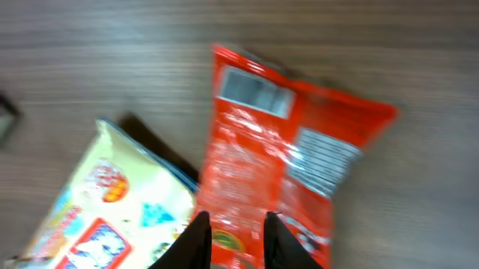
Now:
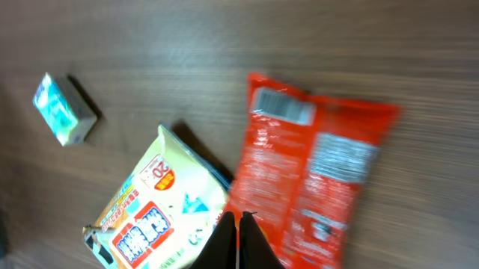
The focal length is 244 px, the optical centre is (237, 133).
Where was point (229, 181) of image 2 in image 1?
[196, 183]
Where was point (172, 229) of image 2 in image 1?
[131, 248]
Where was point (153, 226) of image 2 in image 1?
[106, 247]
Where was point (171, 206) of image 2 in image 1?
[126, 220]
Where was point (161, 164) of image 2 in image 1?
[108, 169]
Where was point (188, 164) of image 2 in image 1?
[144, 167]
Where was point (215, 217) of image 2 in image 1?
[184, 227]
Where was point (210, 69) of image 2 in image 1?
[163, 45]
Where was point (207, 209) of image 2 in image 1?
[173, 218]
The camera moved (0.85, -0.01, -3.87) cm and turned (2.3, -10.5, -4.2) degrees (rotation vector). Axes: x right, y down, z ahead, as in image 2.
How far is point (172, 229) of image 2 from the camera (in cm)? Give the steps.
Match in image 1: (131, 248)
Lens distortion: small
Corrected for the turn = (131, 248) rotated by (-2.3, 10.5, 4.2) degrees = (171, 246)
Shift in y = 246 - 229 = 17 px
Pixels from centre = 246 - 133 = 113 px
Depth = (focal length · move down - pixels from centre · move ahead) / shift = (244 · (-0.01) - 113 · (-3.87)) / 17 = (-2.44 - (-437.31)) / 17 = 434.87 / 17 = 25.6 cm
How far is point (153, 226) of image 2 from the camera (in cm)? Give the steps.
Match in image 1: (106, 247)
Lens distortion: small
Corrected for the turn = (106, 247) rotated by (-2.3, 10.5, 4.2) degrees = (150, 242)
Shift in y = 242 - 226 = 16 px
Pixels from centre = 242 - 133 = 109 px
Depth = (focal length · move down - pixels from centre · move ahead) / shift = (244 · (-0.01) - 109 · (-3.87)) / 16 = (-2.44 - (-421.83)) / 16 = 419.39 / 16 = 26.2 cm
